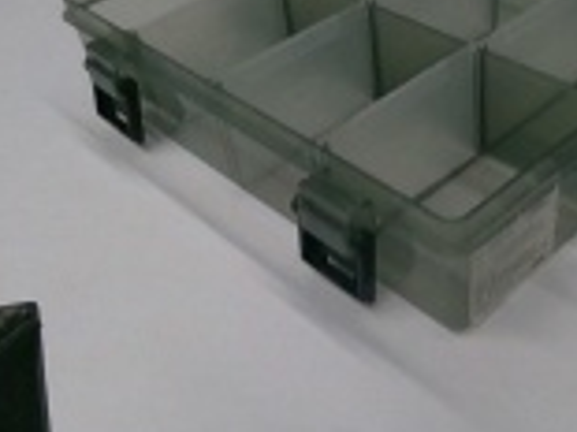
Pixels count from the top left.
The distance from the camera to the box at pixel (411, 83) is 227 mm.
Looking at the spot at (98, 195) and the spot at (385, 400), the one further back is the spot at (98, 195).
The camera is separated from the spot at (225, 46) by 302 mm.
